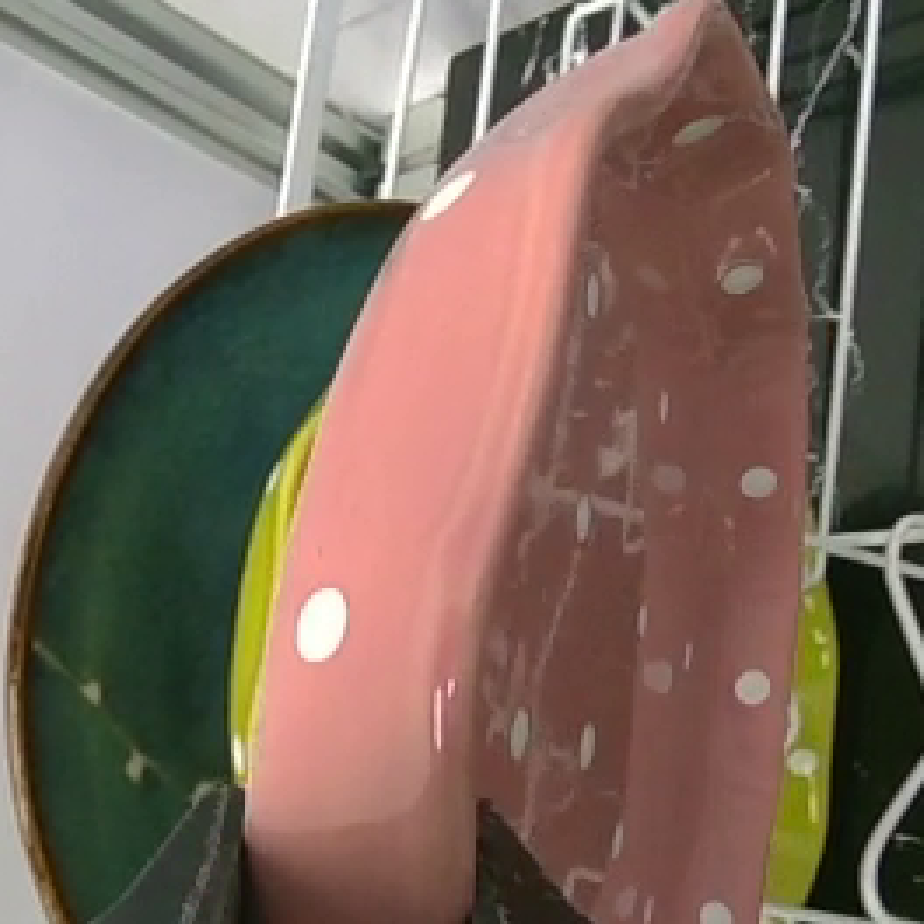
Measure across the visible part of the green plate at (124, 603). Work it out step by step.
Actual span ≈ 14.0 cm
Edges: (46, 913), (266, 226)
Span in the image = √((266 − 46)² + (913 − 226)²) = 721 px
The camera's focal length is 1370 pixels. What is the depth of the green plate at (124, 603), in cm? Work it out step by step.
Depth = focal length × actual span / span in the image = 1370 × 14.0 / 721 = 26.6 cm
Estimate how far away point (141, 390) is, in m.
0.260
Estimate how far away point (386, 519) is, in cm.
11.8
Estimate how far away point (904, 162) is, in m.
0.380
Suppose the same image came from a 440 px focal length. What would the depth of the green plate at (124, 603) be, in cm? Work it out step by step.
Depth = focal length × actual span / span in the image = 440 × 14.0 / 721 = 8.5 cm
